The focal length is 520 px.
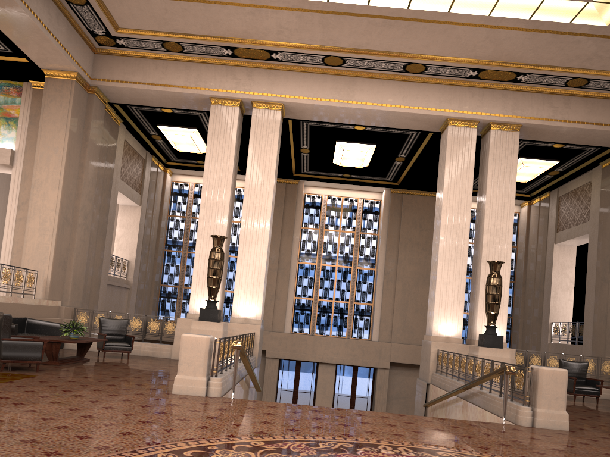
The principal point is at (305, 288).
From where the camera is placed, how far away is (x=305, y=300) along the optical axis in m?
19.8

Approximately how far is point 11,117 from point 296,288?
420 inches

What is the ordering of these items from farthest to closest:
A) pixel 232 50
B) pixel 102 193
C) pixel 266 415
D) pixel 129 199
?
pixel 129 199 → pixel 102 193 → pixel 232 50 → pixel 266 415

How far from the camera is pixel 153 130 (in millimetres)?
15947

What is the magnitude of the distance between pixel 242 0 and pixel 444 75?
5026mm

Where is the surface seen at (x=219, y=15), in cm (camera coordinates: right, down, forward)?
(-178, -569, 1091)

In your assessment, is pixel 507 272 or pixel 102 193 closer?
pixel 507 272

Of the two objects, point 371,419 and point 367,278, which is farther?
point 367,278

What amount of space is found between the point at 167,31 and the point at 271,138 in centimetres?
326

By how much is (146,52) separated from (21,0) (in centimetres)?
338

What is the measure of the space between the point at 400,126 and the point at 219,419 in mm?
10185

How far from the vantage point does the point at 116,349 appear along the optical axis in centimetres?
1095

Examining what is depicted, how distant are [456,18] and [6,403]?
10110 millimetres

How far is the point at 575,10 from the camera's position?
969 centimetres

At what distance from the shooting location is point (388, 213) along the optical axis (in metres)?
19.4

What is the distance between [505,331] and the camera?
1237 cm

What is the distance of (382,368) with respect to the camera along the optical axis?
18618 mm

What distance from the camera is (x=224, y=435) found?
4.86 m

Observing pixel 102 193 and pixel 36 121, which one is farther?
pixel 102 193

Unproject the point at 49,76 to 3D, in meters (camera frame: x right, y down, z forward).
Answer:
(-5.87, -4.89, 12.07)

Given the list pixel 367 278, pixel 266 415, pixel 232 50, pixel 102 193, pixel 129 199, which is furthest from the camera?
pixel 367 278

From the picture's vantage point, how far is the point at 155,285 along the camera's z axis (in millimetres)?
19312

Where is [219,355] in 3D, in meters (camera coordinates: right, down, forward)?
(-1.18, 0.92, 7.24)
